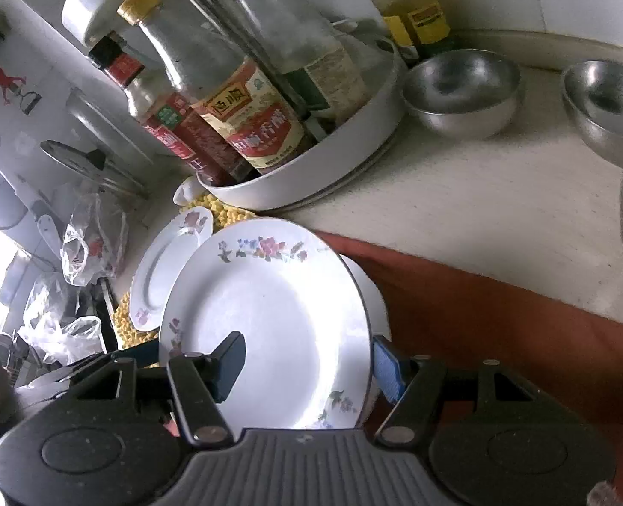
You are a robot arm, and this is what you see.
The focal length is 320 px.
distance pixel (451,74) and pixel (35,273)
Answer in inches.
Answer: It comes to 34.4 inches.
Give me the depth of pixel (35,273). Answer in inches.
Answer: Its depth is about 21.8 inches.
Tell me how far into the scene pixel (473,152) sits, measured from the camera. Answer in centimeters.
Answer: Around 23.8 centimeters.
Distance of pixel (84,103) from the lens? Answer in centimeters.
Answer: I'd say 37.1 centimeters.
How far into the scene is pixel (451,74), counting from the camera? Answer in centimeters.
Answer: That's 24.5 centimeters.
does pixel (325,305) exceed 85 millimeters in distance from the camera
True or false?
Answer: true
